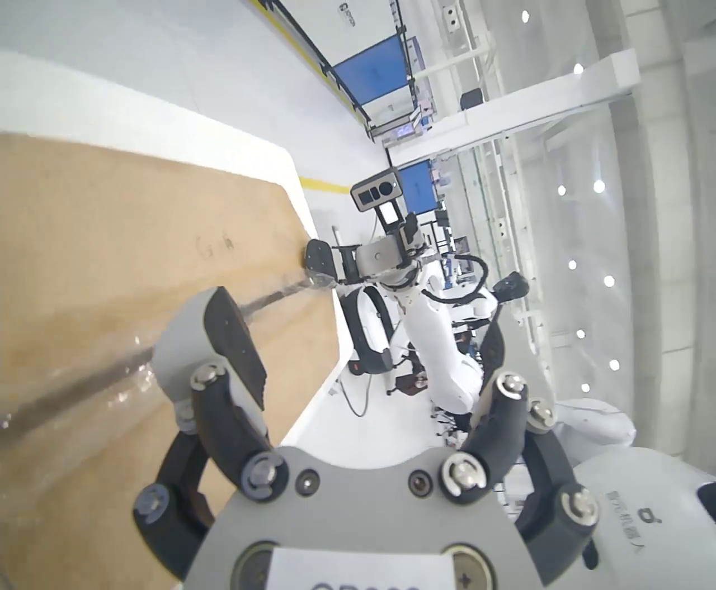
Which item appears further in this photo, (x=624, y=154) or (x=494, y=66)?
(x=494, y=66)

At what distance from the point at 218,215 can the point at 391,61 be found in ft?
15.037

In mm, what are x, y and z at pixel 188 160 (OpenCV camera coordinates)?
(-269, -205, 393)

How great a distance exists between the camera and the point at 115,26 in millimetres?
954

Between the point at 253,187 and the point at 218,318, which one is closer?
the point at 218,318

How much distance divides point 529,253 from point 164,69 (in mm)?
6895

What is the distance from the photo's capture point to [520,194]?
5.809 m

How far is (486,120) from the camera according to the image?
15.228 ft

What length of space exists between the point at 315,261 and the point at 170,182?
149 mm

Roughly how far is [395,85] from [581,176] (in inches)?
149.47

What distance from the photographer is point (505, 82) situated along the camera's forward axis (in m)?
4.753

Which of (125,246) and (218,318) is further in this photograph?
(125,246)

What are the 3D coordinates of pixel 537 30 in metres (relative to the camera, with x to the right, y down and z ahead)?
(2.884, -4.454, 4.031)

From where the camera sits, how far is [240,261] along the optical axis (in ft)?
0.717

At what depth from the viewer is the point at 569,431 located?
47.6 cm

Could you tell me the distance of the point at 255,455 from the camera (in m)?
0.062

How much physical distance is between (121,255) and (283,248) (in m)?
0.151

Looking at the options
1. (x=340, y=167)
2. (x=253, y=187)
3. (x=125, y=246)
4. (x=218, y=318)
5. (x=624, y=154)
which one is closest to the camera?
(x=218, y=318)

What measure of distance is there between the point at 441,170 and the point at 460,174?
46.6cm

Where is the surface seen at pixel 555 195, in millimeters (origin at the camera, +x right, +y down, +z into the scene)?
(4017, -2116, 5490)

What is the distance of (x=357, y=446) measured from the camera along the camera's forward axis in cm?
207.5

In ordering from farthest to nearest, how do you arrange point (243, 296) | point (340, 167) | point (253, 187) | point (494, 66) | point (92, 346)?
point (494, 66)
point (340, 167)
point (253, 187)
point (243, 296)
point (92, 346)

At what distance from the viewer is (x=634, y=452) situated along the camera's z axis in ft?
1.202
